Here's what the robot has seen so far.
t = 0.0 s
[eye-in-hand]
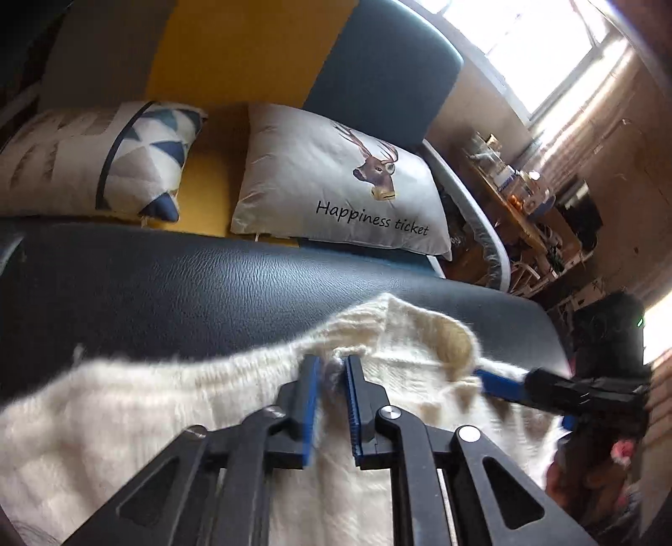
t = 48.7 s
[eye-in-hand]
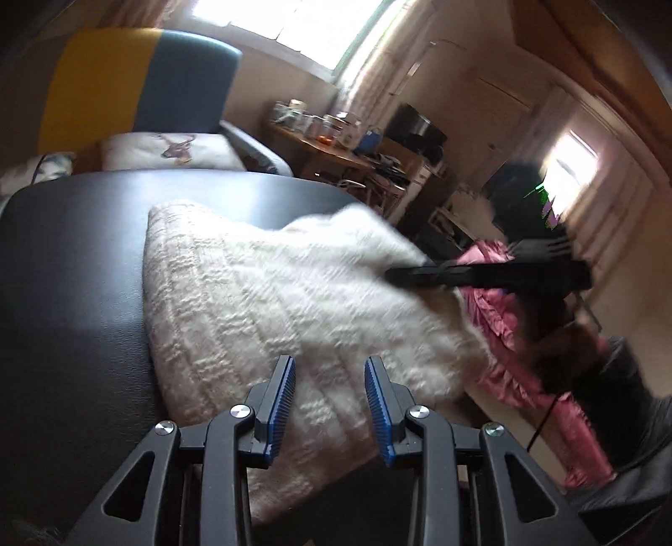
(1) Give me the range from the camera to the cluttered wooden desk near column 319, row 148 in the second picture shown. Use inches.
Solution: approximately 43.8 in
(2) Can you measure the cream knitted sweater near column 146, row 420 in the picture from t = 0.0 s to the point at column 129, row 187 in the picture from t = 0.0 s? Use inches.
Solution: approximately 13.9 in
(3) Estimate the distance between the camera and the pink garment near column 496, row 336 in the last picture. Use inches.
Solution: approximately 33.4 in
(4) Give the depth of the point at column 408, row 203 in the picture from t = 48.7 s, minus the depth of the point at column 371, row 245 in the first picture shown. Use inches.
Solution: 74.7 in
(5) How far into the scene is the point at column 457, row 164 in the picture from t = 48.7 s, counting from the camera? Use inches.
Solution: approximately 100.2 in
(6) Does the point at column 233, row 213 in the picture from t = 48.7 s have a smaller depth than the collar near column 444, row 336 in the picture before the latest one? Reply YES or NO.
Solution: NO
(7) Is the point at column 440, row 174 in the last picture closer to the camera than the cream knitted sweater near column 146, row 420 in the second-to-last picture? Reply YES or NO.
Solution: NO
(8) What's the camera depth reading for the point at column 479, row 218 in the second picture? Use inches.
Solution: approximately 103.0 in
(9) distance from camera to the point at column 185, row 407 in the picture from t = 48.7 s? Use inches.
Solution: approximately 3.7 in
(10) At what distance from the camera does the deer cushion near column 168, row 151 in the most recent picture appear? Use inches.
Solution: approximately 22.9 in
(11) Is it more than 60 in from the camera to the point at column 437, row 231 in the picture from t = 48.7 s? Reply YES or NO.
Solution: YES
